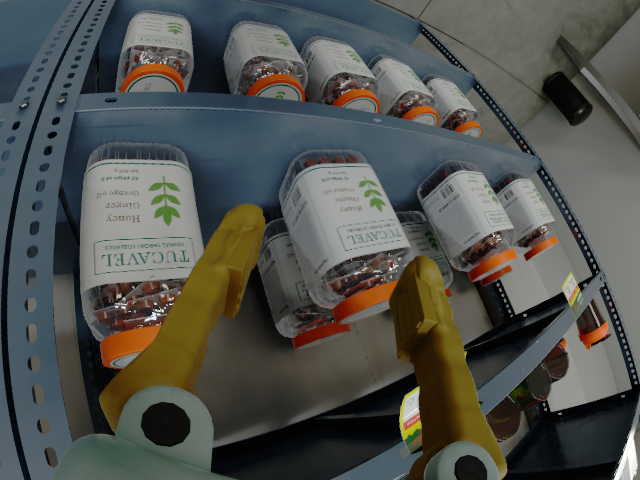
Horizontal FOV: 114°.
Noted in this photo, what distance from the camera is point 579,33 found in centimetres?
136.3

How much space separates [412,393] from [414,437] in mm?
47

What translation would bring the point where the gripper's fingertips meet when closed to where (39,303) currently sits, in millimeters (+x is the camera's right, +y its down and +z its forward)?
(-205, 36, 30)

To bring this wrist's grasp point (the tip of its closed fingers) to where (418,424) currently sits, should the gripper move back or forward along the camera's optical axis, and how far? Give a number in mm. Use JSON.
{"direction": "forward", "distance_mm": 110}

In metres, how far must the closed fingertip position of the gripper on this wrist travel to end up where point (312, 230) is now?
0.288

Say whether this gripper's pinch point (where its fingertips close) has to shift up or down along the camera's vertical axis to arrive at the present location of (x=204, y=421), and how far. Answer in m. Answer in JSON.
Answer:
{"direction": "down", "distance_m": 0.024}

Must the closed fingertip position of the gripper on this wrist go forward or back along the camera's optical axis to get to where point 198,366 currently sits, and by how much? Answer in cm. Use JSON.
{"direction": "back", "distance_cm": 6.1}

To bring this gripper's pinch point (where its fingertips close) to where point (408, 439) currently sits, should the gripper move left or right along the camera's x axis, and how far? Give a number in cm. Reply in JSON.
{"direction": "right", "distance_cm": 7.2}

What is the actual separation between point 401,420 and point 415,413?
0.018 metres

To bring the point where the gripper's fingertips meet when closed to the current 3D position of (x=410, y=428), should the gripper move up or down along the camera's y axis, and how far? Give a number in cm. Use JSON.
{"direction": "down", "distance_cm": 15.5}

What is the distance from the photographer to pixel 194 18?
54.0cm

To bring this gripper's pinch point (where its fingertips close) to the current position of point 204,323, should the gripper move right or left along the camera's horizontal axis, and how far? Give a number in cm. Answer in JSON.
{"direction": "left", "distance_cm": 3.4}

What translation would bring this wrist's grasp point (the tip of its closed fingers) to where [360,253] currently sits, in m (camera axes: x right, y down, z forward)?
(0.045, 0.007, 0.255)

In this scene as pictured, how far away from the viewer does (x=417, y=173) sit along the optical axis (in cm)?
63.9

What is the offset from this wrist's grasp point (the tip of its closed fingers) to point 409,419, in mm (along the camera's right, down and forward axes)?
(73, 147, 107)

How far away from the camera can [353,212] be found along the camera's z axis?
41.8 centimetres

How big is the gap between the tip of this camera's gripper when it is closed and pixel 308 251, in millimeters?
307

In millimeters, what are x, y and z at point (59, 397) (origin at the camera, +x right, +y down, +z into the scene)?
(-171, 103, 144)

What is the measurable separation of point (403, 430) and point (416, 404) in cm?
2.6

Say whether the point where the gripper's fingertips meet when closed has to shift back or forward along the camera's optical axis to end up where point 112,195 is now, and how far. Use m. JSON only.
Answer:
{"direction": "forward", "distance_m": 0.139}
